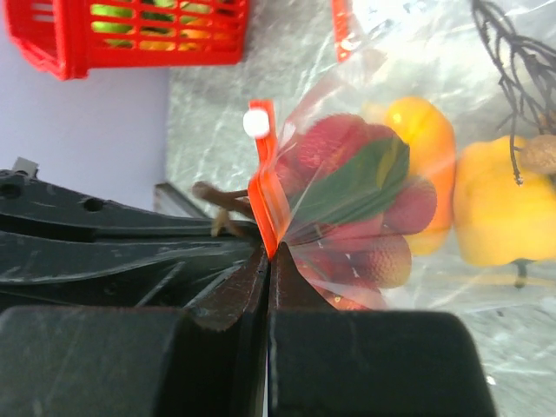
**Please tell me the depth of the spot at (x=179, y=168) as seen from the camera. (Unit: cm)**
70.9 centimeters

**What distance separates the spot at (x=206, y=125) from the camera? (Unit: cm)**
60.4 centimeters

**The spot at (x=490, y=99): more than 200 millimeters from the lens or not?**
Yes

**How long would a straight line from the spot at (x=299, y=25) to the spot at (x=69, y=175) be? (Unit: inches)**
20.6 inches

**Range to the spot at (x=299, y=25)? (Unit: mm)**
415 millimeters

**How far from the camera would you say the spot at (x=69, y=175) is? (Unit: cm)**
65.8 centimeters

